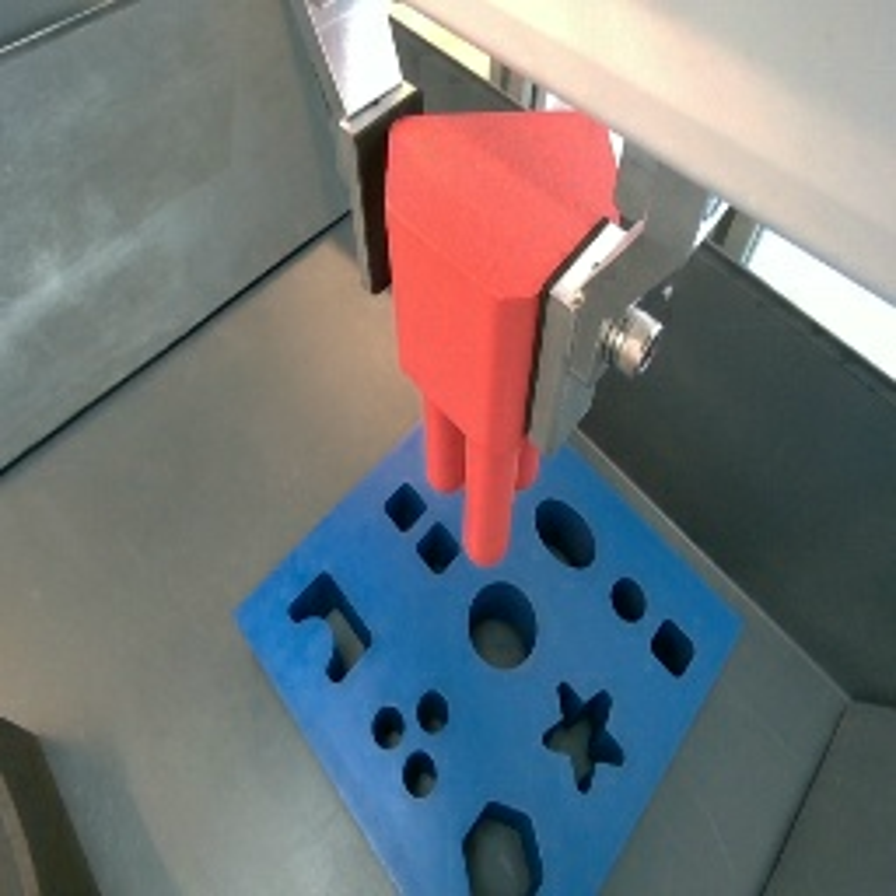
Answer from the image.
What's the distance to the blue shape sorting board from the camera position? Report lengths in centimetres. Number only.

32.1

